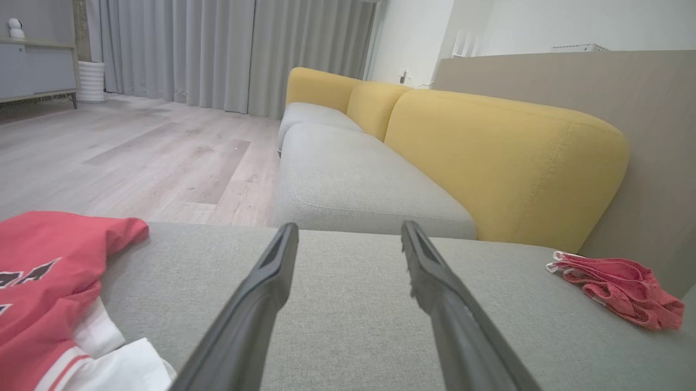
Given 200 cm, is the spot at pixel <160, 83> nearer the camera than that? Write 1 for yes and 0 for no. 0
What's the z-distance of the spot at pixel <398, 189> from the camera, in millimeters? 786 mm.
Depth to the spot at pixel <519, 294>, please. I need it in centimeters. 39.1 cm.
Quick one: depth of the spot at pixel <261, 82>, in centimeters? 342.4 cm.
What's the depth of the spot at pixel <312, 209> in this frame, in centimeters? 64.7 cm.
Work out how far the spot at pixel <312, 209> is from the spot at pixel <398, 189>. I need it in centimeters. 28.0 cm.
